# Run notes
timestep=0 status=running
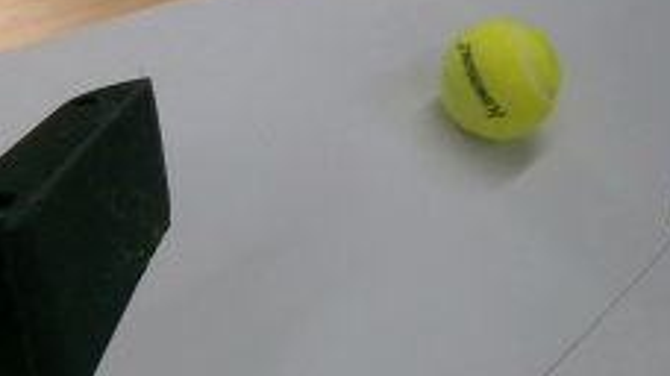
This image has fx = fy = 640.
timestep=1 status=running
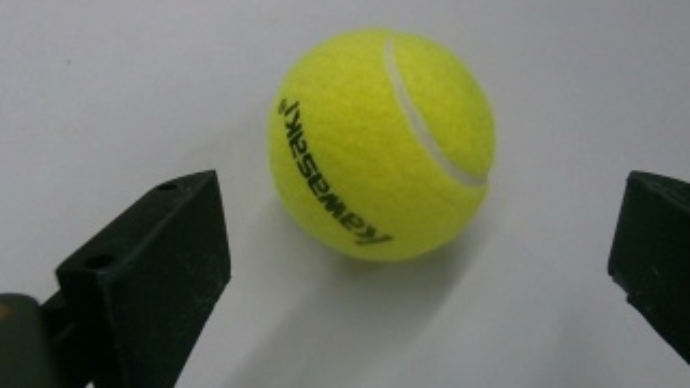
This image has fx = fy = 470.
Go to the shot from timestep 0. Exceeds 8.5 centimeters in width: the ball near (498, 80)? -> no
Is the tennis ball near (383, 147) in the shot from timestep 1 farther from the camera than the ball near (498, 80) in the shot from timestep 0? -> no
